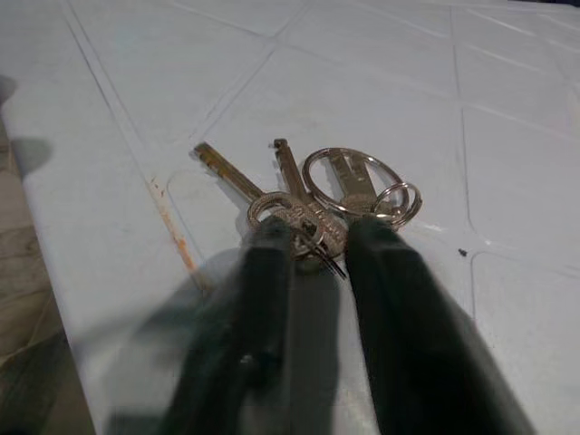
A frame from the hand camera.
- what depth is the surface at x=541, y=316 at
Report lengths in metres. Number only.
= 0.125
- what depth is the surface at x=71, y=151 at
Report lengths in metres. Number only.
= 0.116
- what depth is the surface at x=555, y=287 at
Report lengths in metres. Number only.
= 0.137
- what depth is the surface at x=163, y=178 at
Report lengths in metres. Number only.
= 0.120
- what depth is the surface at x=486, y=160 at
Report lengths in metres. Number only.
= 0.182
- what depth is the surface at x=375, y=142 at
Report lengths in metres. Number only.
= 0.165
